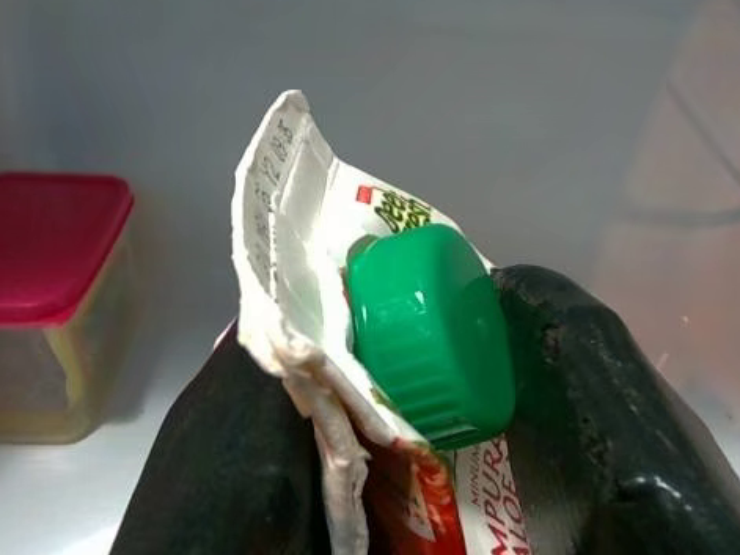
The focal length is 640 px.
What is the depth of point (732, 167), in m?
0.269
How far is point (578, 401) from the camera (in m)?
0.063
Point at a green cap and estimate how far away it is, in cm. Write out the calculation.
Pixel: (429, 321)
Opposite edges: (400, 234), (460, 446)
Size in pixels = sqrt((460 - 400)^2 + (446 - 234)^2) = 220 px
Actual size ≈ 2.6 cm
Depth = focal length * actual size / size in pixels = 640 * 2.6 / 220 = 7.6 cm
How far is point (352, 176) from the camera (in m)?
0.098
